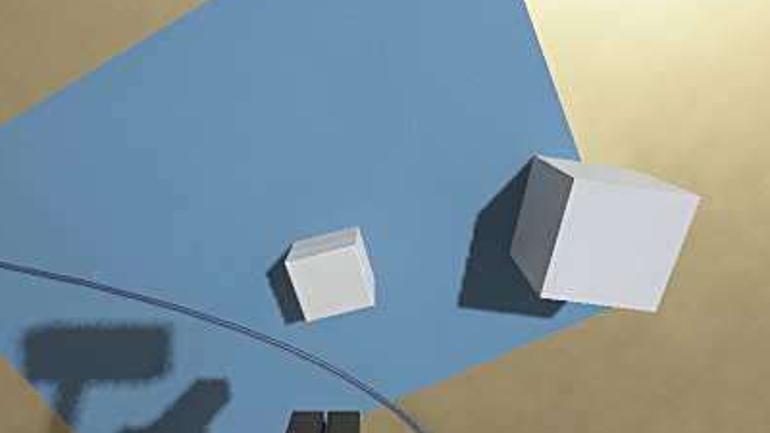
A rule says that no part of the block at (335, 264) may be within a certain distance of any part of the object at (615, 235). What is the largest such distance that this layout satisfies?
0.08m.
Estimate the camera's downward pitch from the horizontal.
73°.
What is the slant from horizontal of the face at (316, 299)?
0°.
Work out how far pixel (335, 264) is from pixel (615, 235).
0.13m.
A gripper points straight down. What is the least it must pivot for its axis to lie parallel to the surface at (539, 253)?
0°.
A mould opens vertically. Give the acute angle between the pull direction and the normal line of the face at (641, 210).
0°.
